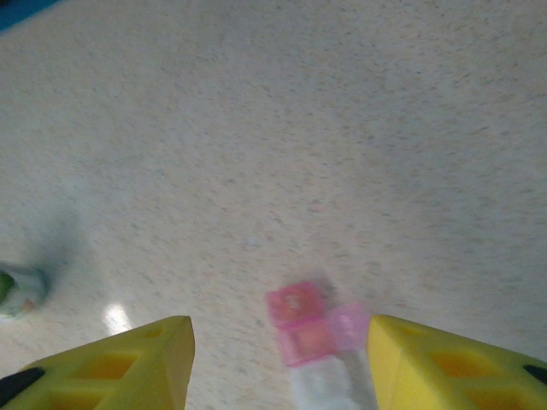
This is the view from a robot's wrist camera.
Need the left-right offset of the green-capped bottle located at [13, 293] wrt the fingertips. Give it in centimeters. Answer: left: 22
Is the green-capped bottle located at [13, 293] still farther away than 20 cm along the line the tool tip is pointing? Yes or no? Answer: No
